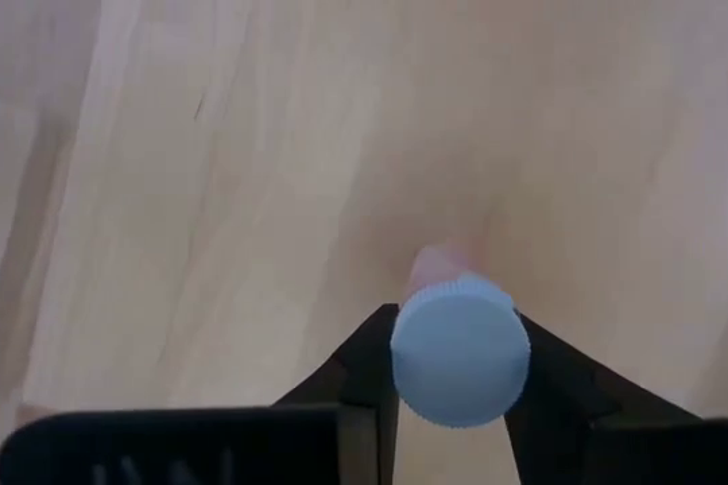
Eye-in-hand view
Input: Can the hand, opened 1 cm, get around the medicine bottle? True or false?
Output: False
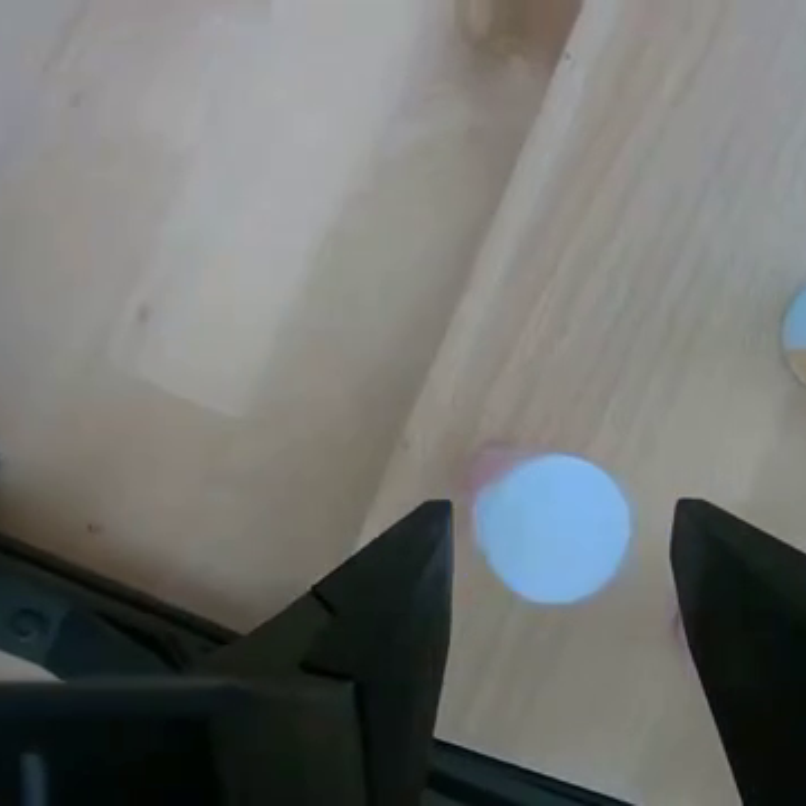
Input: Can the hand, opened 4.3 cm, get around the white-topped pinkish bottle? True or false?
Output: True
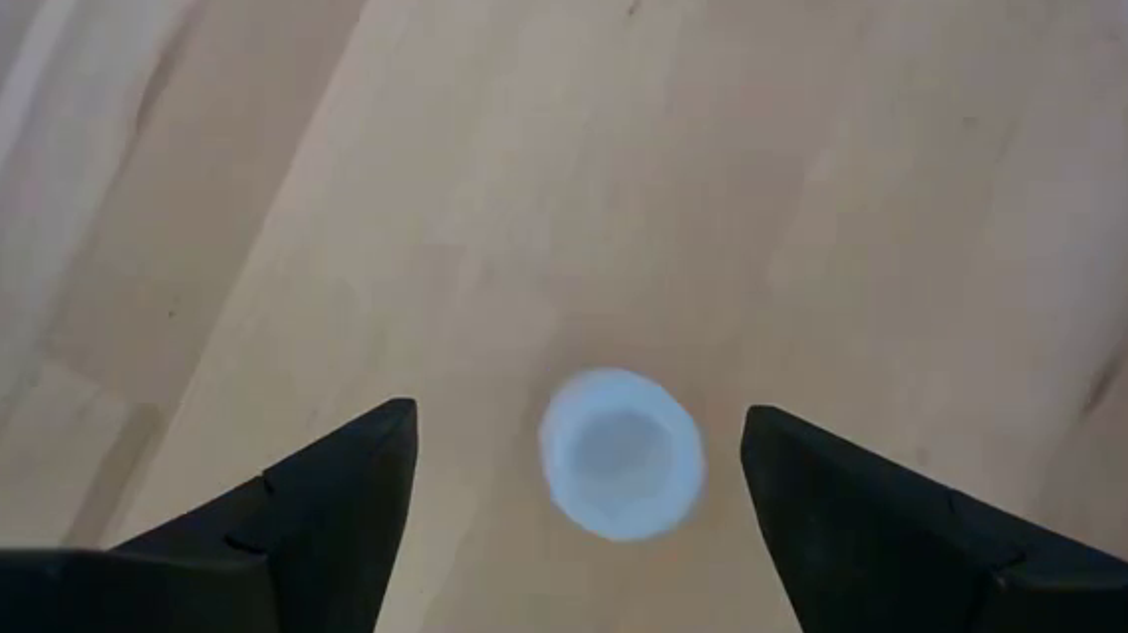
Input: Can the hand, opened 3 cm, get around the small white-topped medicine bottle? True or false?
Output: False
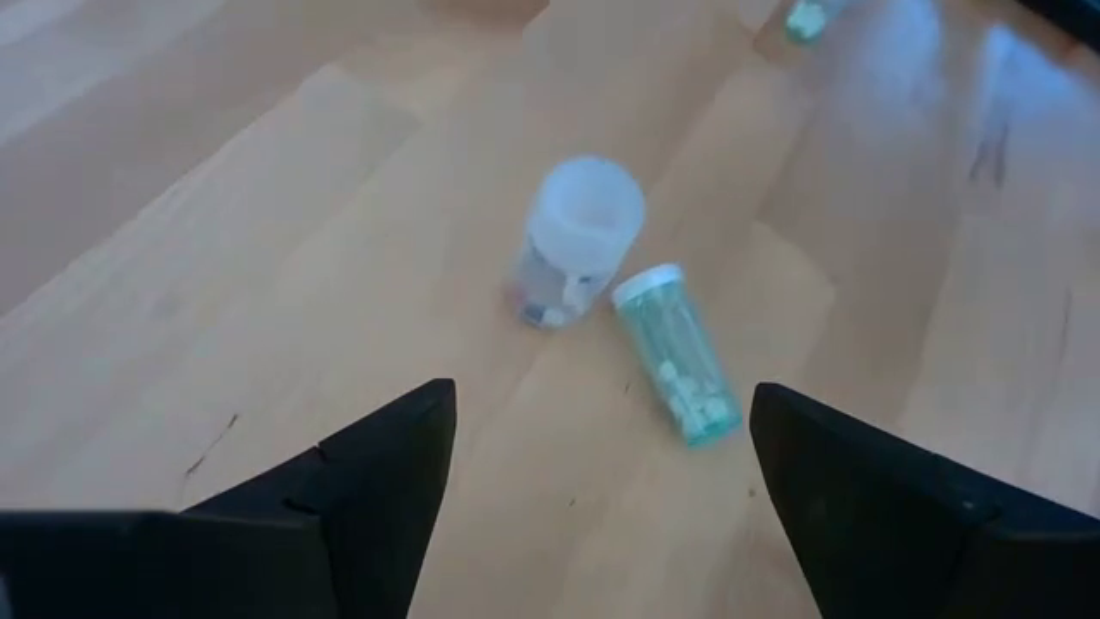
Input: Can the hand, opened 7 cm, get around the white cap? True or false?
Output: True
